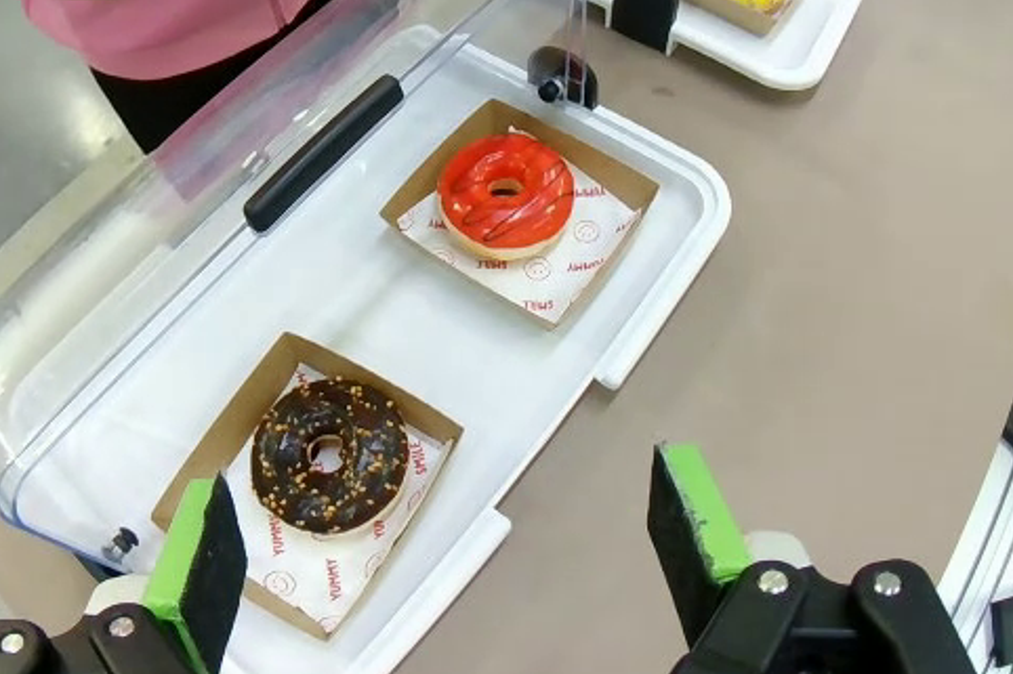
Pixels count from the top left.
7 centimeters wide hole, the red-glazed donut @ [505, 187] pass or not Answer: No.
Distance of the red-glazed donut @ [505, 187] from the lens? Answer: 51.0 centimeters.
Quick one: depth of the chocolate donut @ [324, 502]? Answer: 40.3 centimeters.
